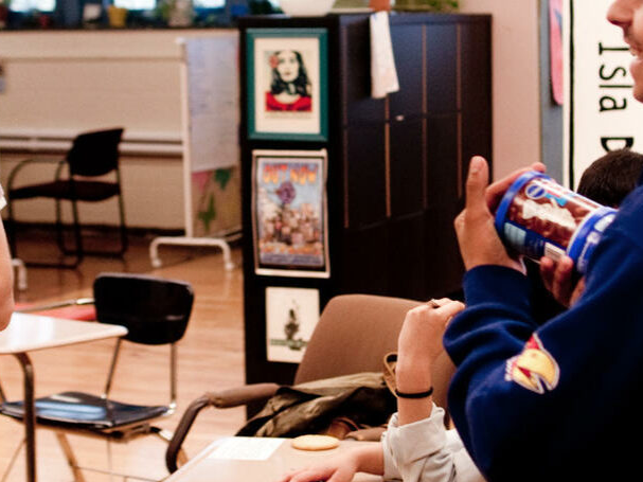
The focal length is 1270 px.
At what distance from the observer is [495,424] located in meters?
1.15

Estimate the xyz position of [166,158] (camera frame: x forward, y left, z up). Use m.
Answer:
(10.22, 1.25, 0.67)

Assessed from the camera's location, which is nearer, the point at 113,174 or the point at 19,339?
the point at 19,339

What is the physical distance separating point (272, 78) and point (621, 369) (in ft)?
13.6

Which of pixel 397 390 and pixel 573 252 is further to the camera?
pixel 397 390

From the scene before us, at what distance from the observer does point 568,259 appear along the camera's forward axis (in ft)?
3.97

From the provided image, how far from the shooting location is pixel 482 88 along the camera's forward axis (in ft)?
23.1

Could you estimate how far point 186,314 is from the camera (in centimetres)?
413

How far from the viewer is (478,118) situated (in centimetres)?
705

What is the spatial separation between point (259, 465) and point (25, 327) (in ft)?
5.48

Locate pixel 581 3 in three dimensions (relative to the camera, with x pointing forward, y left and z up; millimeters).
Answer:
(3584, -733, 670)

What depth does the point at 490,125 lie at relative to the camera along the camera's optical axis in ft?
23.8

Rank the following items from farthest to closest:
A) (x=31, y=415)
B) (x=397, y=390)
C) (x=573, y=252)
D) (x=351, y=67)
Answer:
(x=351, y=67), (x=31, y=415), (x=397, y=390), (x=573, y=252)

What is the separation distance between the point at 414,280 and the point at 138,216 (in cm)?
464

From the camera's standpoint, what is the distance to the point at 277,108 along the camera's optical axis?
5.16 metres

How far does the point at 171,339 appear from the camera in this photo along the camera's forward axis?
413 centimetres

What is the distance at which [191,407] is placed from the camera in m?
3.34

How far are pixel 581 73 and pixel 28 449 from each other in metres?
1.91

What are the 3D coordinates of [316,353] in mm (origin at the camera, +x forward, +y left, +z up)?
(3240, 14, -283)

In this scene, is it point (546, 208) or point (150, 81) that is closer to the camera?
point (546, 208)

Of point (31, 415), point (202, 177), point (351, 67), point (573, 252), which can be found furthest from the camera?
point (202, 177)

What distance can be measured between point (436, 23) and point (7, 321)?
15.0 ft

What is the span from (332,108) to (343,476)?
3009 mm
